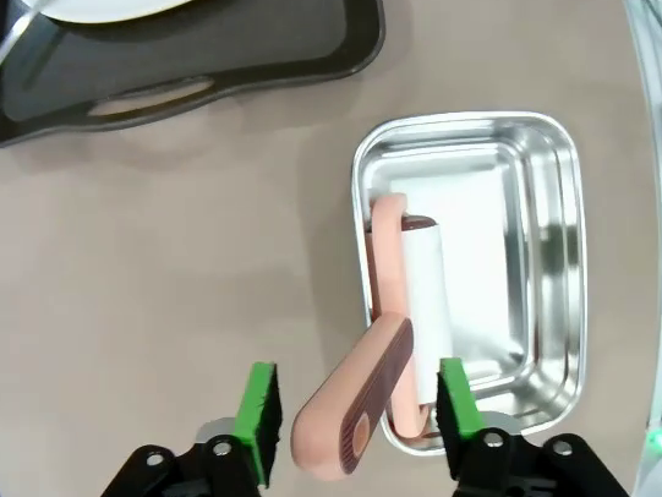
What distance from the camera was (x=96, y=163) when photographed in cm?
25.8

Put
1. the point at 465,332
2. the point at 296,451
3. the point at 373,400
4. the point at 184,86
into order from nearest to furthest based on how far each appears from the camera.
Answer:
the point at 296,451
the point at 373,400
the point at 184,86
the point at 465,332

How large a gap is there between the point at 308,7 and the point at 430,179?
0.435ft

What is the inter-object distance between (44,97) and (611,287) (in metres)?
0.427

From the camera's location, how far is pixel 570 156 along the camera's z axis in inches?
8.40

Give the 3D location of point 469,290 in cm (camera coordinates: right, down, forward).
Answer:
(9.0, 2.7, 27.8)

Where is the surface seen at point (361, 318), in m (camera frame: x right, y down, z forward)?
(0.019, 0.044, 0.278)

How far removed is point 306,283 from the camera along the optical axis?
274 mm

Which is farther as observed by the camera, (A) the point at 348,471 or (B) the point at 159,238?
(B) the point at 159,238

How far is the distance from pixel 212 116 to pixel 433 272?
0.527 ft

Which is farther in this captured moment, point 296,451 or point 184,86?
point 184,86

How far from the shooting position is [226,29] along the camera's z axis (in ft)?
0.823

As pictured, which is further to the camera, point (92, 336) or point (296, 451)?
point (92, 336)

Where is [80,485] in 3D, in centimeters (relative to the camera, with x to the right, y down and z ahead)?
(-20.5, 18.8, 28.3)

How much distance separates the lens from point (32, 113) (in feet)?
0.817

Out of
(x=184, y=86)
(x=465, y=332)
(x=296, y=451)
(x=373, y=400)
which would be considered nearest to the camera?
(x=296, y=451)

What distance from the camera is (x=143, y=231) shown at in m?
0.265

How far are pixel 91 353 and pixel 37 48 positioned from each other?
0.719 feet

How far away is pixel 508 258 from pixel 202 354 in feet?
0.687

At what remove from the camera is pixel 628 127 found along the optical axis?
271mm

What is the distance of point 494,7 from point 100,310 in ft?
1.097

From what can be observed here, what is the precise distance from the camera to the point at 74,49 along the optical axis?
246 millimetres

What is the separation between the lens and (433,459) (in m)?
0.293
